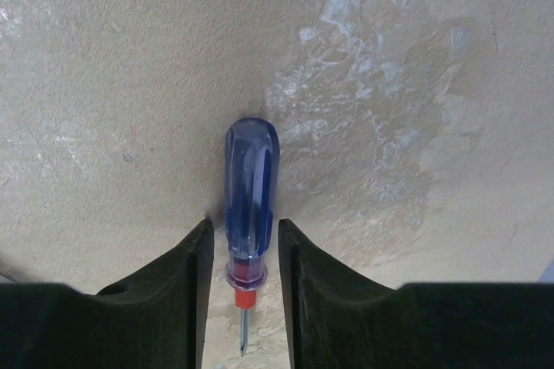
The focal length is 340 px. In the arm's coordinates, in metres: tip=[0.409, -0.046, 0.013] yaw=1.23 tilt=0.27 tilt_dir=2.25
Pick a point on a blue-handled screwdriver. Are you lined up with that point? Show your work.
Blue-handled screwdriver: pixel (251, 200)
Where the gripper would land: (245, 224)
Gap right in the picture ≈ 0.000 m
Gap up in the picture ≈ 0.023 m
Picture right, in the arm's axes = (cos(yaw), sin(yaw)) = (cos(1.23), sin(1.23)) = (0.334, 0.942)
Picture up, in the arm's axes = (-sin(yaw), cos(yaw)) = (-0.942, 0.334)
Move = gap right * picture right + gap up * picture up = 0.000 * (0.334, 0.942) + 0.023 * (-0.942, 0.334) = (-0.022, 0.008) m
New position = tip + move = (0.409, -0.046) + (-0.022, 0.008) = (0.387, -0.038) m
Length of the move = sqrt((-0.022)^2 + 0.008^2) = 0.023 m
Lined up (within 0.02 m)? 0.023 >= 0.02, so no
